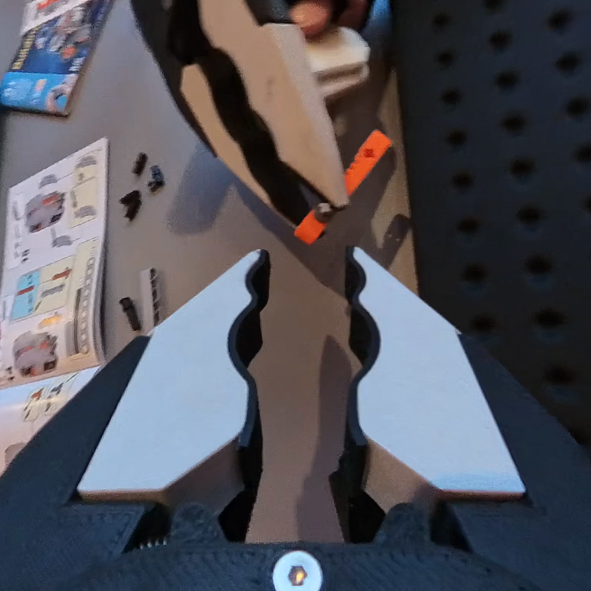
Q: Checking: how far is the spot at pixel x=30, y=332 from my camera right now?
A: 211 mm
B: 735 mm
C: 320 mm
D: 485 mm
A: C
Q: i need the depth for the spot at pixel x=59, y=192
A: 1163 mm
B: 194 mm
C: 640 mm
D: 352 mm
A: D
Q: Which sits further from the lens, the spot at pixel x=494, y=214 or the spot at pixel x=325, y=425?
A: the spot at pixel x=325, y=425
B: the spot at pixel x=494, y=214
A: A
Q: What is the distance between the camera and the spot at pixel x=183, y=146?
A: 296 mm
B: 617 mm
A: A
